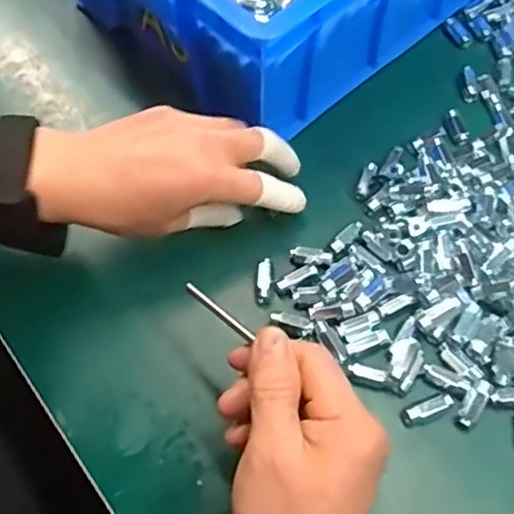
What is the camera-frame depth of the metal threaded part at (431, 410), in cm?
36.7
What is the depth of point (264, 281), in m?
0.41
